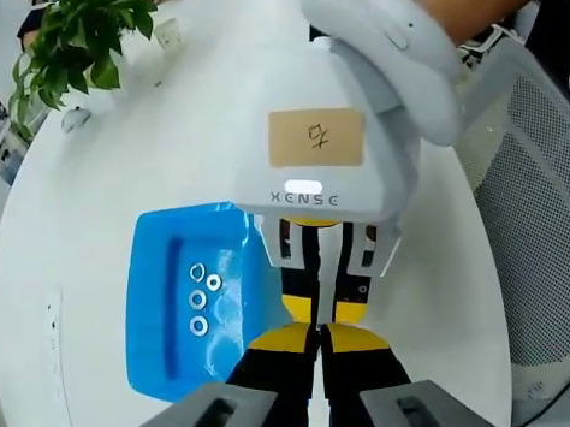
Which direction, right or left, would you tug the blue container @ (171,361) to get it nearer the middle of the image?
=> right
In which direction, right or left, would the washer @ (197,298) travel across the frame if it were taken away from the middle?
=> left
